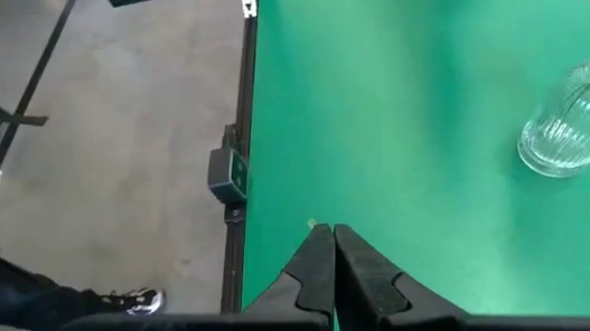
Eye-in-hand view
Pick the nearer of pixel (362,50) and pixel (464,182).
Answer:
Pixel (464,182)
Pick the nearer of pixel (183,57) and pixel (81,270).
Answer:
Pixel (81,270)
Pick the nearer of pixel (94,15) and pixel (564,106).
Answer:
Pixel (564,106)
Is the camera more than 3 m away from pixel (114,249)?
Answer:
Nope
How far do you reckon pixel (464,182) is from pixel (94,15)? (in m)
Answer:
2.79 m
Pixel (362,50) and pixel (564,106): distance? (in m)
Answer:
0.26 m
